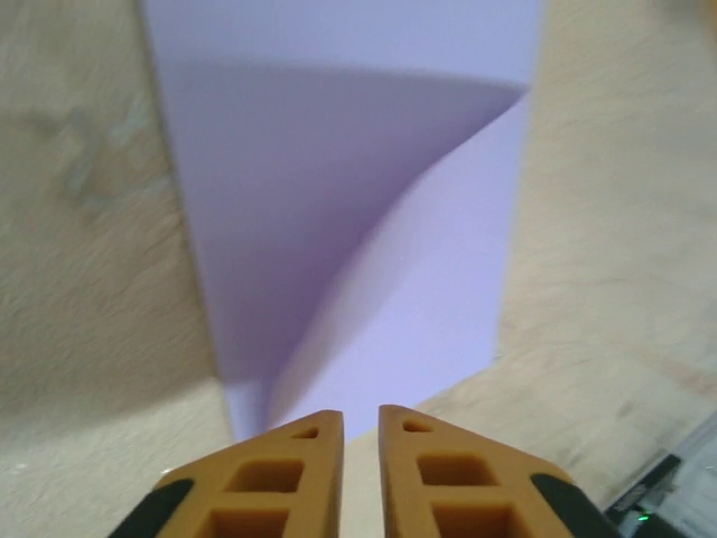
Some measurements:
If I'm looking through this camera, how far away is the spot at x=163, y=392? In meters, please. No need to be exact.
0.09
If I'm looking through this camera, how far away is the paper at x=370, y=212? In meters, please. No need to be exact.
0.11
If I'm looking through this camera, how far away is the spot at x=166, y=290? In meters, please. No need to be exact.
0.09
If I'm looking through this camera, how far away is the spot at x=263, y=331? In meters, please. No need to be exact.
0.10
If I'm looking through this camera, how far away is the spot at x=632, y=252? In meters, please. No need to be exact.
0.20
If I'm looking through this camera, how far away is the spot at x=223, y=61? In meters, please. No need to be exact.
0.08
